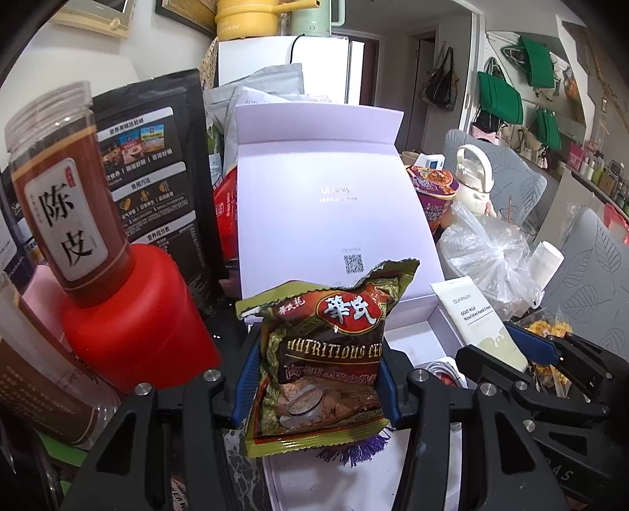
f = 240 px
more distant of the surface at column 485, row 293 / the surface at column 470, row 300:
the surface at column 485, row 293
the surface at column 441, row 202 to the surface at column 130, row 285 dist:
16.9 inches
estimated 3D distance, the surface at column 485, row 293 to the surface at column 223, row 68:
36.8 inches
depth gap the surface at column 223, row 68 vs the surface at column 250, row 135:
12.2 inches
